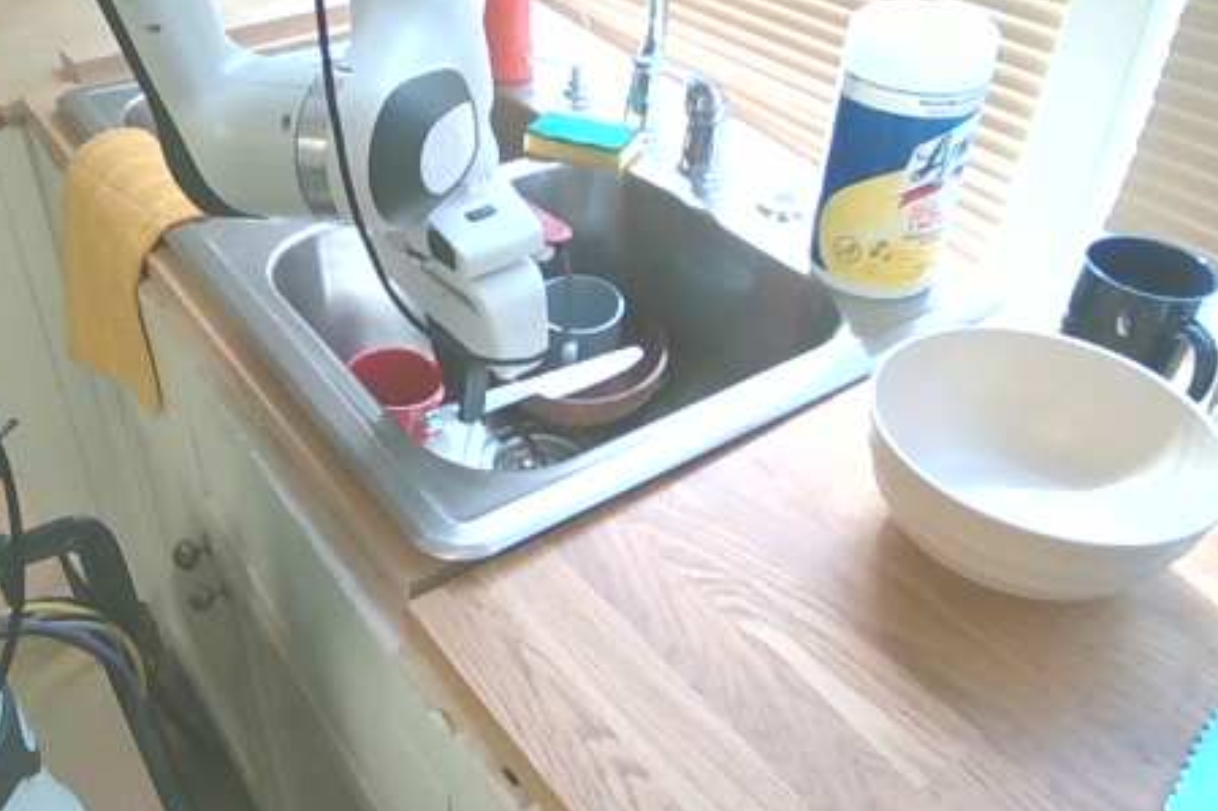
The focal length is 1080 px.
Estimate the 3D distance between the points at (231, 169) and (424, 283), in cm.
19.3
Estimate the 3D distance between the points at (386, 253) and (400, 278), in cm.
2.2
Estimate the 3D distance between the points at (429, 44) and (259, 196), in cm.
13.2
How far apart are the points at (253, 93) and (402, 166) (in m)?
0.10
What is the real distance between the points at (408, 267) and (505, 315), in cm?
12.4
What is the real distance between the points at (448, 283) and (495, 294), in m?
0.07
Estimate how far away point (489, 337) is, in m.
0.70
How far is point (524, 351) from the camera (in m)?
0.71
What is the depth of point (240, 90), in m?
0.61
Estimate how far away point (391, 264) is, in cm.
81.6
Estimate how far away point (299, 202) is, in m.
0.62
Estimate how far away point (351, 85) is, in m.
0.58
